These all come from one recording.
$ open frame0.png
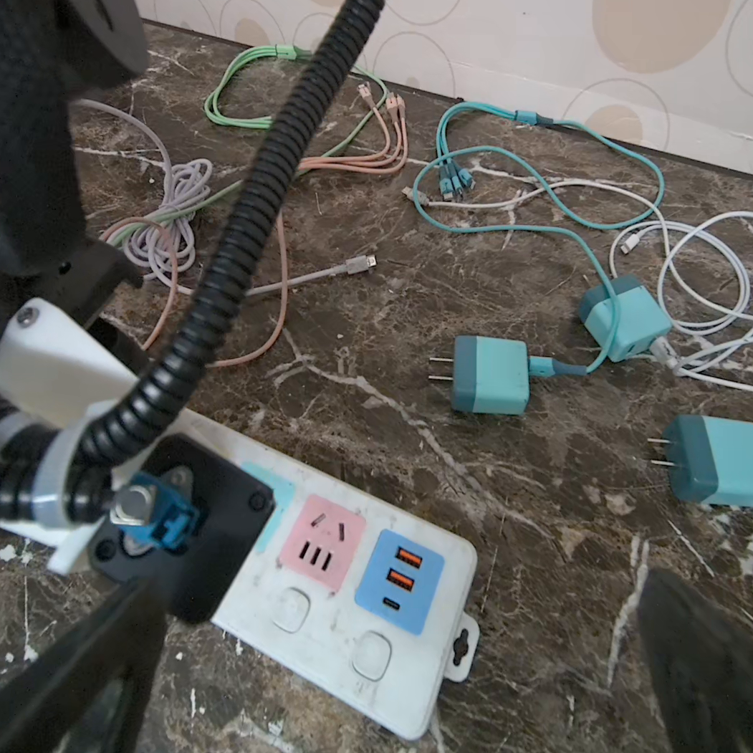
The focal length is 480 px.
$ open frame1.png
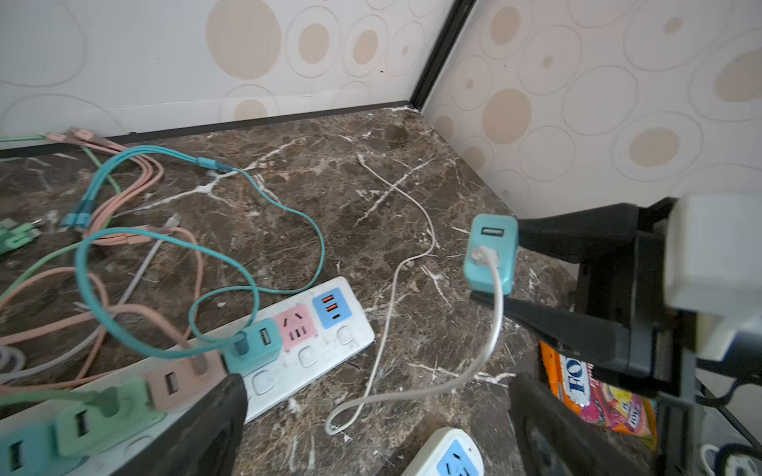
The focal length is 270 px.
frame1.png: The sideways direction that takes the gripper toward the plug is left.
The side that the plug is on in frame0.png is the right.
